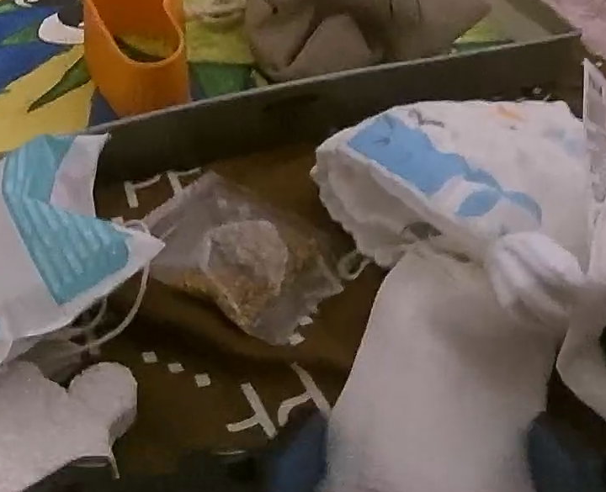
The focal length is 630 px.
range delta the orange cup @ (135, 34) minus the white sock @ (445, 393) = 13.9 centimeters
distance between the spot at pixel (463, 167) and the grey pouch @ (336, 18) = 13.2 centimeters
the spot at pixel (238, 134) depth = 24.3 centimeters
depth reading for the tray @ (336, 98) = 25.7 centimeters
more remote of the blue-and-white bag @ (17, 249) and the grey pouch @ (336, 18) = The grey pouch
